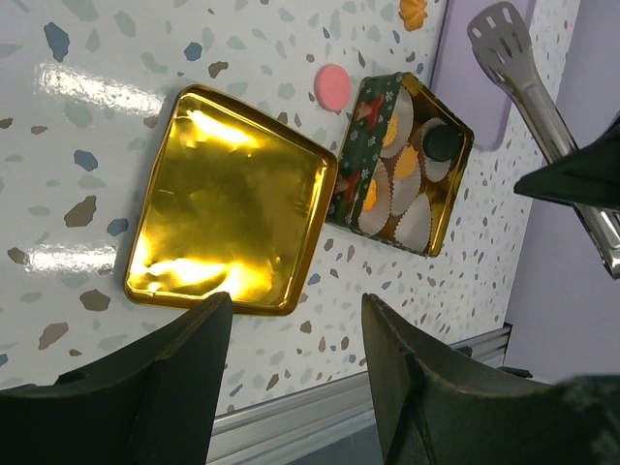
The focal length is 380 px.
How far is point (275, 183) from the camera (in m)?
0.360
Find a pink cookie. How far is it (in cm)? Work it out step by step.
Location: (332, 84)
Opposite edges: (332, 64), (332, 110)
Span in the image = 110 - 64 = 46 px
Physical span ≈ 4.4 cm
Depth = focal length × physical span / span in the image = 380 × 4.4 / 46 = 36.3 cm
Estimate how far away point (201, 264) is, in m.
0.327
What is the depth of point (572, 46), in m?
0.787
